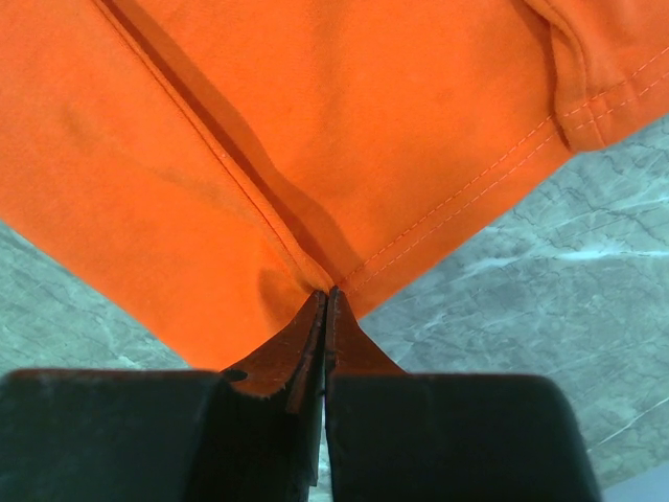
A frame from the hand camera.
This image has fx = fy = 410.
Which is closer to the camera if you compare the surface at (377, 335) and the surface at (619, 90)?
a) the surface at (377, 335)
b) the surface at (619, 90)
b)
What's nearer the camera in this picture, the surface at (85, 345) or the surface at (172, 17)?
a) the surface at (85, 345)
b) the surface at (172, 17)
b)
Does the surface at (270, 146) fall at a range of less than 7.5 centimeters from the camera?
a) Yes
b) No
b)
At what distance from the camera does the surface at (167, 120) appear?
a) 8.8 centimeters
b) 13.2 centimeters
c) 20.0 centimeters
b)
how about the surface at (16, 108), is it farther than 7 centimeters from the camera
a) No
b) Yes
b)
